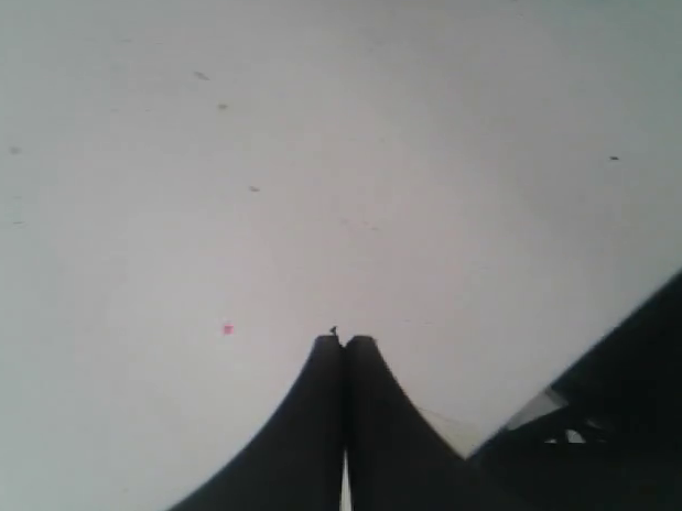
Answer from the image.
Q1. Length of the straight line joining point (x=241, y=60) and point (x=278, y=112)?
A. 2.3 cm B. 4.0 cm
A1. B

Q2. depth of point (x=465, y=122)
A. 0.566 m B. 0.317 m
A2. B

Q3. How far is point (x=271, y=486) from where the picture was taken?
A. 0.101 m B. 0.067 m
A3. B

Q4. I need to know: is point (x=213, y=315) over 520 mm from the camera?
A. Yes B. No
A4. B

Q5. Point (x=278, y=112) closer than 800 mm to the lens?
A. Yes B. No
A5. A

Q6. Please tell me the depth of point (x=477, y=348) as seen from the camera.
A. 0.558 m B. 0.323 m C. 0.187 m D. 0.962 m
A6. B

